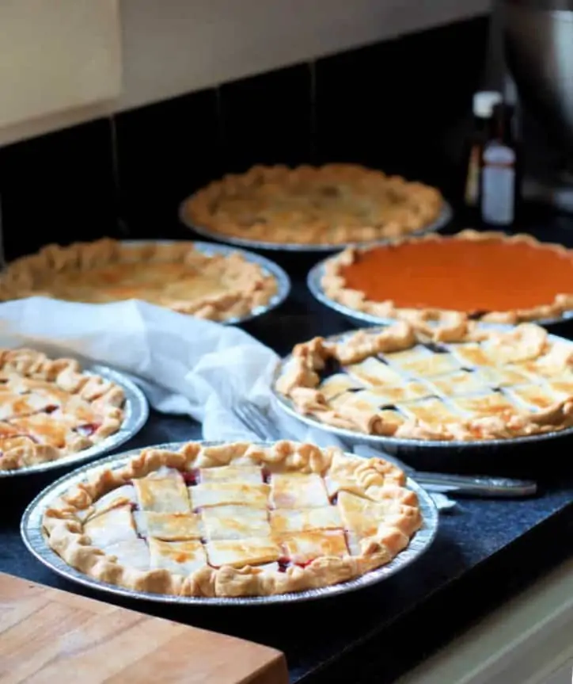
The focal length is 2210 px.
which is bigger between the small dark bottle at pixel (x=476, y=150) and the pie at pixel (x=236, y=520)
pie
How long does the golden brown crust at pixel (x=248, y=577) measure from end to end in metres? Just the number.
0.22
How much distance lies between the golden brown crust at pixel (x=248, y=577) and the small dark bottle at pixel (x=476, y=150), point to point in metres? Just the number.
0.84
How far away does the pie at pixel (x=236, y=520) sit from the point where this was shot in metres? Just the number.
1.34
